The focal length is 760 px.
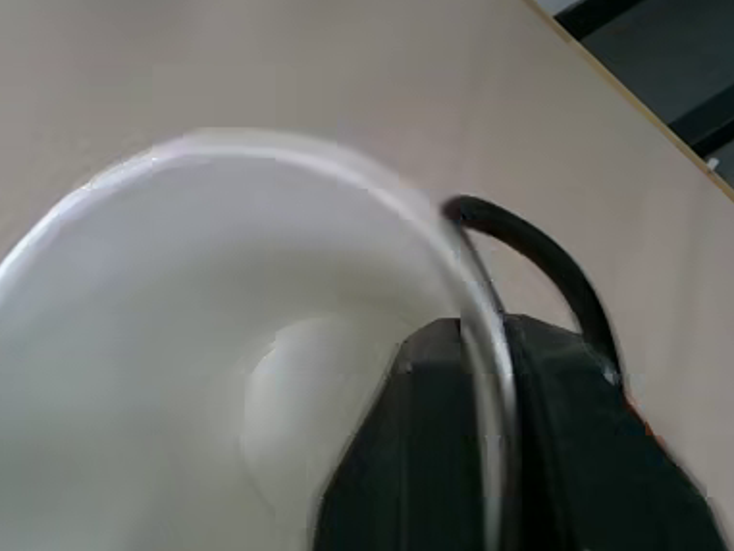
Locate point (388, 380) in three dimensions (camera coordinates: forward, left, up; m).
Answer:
(0.076, -0.002, -0.011)

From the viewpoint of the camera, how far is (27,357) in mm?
104

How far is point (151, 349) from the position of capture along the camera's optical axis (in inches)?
4.76

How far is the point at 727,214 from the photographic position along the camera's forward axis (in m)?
0.248

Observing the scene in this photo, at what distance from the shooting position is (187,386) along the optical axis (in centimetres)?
13.0

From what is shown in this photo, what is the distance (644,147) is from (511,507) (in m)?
0.227

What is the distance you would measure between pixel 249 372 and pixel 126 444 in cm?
2.9

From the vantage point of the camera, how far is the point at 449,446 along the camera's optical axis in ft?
0.222

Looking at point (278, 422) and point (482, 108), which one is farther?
point (482, 108)

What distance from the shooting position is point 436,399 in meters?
0.072

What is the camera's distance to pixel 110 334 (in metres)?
0.114

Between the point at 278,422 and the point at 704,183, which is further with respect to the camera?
the point at 704,183

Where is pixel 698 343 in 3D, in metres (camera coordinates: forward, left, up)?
(0.234, -0.104, -0.022)

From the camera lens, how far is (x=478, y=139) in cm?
29.2

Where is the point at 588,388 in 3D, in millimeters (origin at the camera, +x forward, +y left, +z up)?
(72, -21, -11)

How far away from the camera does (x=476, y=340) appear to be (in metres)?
0.082

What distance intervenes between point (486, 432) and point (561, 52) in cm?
25.8

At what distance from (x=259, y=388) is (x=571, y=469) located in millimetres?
87

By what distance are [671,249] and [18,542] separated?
0.704ft

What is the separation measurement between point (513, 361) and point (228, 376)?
2.85 inches
